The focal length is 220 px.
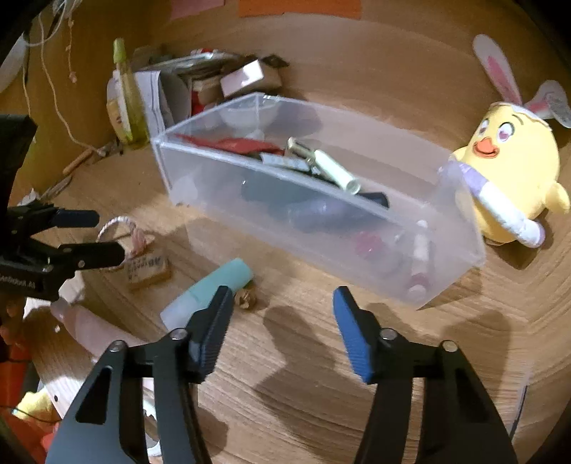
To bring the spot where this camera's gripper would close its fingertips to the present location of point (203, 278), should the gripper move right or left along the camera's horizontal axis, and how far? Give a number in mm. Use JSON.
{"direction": "left", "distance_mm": 55}

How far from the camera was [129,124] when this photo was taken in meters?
0.275

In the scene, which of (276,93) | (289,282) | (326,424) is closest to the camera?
(326,424)

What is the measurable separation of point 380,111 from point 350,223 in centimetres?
26.7

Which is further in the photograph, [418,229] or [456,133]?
[456,133]

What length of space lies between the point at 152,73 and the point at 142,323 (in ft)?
1.039

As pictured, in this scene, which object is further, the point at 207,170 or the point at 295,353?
the point at 207,170

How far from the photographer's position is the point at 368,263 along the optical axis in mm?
135

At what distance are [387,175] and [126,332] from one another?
11.87 inches

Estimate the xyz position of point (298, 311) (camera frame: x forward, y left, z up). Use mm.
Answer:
(144, -11, -51)

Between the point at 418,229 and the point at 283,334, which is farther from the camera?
the point at 283,334

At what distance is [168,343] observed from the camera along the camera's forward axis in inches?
2.51

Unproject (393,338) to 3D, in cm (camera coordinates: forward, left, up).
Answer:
(6.8, -4.2, -3.8)

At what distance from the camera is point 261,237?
182 millimetres

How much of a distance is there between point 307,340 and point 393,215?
0.091 m

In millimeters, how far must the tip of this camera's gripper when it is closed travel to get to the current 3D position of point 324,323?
36

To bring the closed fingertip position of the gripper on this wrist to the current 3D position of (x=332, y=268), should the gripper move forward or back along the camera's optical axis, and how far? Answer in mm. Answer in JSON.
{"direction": "forward", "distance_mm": 31}

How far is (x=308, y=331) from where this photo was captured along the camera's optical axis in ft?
0.440

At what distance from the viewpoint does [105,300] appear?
0.444 ft

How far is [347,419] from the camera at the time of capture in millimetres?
93

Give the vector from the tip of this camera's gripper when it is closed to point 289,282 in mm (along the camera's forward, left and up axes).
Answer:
(30, -5, 3)

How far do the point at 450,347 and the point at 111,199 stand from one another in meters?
0.340

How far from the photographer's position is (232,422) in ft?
0.302

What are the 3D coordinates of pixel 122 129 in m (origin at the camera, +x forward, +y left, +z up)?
(0.292, 0.294, 0.200)

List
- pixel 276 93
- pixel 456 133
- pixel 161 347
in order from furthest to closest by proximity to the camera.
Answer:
pixel 276 93
pixel 456 133
pixel 161 347

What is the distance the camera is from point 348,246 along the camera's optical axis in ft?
0.439

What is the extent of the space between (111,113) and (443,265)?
1.651 ft
